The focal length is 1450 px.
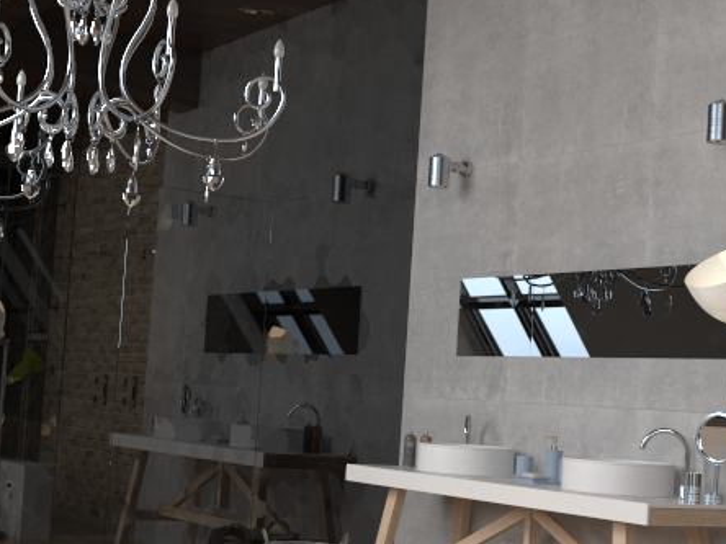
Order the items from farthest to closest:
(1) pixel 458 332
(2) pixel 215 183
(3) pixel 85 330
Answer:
(1) pixel 458 332 → (3) pixel 85 330 → (2) pixel 215 183

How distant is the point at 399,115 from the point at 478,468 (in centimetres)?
208

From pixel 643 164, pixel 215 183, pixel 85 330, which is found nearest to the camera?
pixel 215 183

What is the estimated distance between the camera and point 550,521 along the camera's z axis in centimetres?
596

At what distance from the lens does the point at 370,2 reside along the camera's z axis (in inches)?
293

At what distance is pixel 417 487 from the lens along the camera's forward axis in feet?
20.6

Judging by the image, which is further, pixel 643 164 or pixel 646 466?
pixel 643 164

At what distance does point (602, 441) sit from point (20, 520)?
2.56m

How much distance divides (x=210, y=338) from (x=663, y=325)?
2.18 meters

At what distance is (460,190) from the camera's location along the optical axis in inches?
284

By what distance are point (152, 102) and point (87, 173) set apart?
48cm

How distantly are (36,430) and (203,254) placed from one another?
3.78ft

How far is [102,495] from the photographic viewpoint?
6546mm

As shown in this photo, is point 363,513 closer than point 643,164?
No

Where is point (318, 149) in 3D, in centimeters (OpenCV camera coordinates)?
(-22, -61, 724)

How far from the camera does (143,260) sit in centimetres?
670

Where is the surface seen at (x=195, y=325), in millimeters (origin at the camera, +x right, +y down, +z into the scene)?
(-791, 256, 6837)

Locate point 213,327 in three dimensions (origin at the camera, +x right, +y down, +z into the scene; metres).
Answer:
(-0.71, 0.27, 6.89)

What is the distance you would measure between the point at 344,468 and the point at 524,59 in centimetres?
219

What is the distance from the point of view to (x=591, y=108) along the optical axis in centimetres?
644

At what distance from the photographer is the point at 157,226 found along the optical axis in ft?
22.2

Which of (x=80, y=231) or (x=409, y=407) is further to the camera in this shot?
(x=409, y=407)

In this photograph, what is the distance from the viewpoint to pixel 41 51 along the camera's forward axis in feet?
21.3
